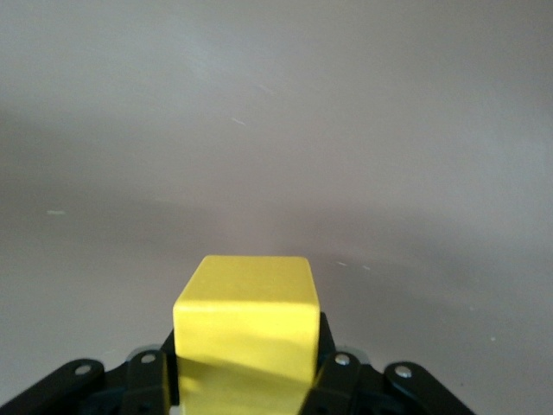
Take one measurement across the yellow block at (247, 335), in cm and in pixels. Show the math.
True size ≈ 4.9 cm
Endpoints: (174, 335), (318, 335)
Size in the image = 318 - 174 = 144 px
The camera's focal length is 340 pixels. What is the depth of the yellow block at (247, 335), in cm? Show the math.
Distance = focal length × true size / size in the image = 340 × 4.9 / 144 = 11.6 cm
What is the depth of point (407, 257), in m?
0.28
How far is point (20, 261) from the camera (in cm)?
31.8
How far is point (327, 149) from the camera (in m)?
0.27
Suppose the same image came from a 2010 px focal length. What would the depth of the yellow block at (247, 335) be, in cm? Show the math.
Distance = focal length × true size / size in the image = 2010 × 4.9 / 144 = 68.4 cm
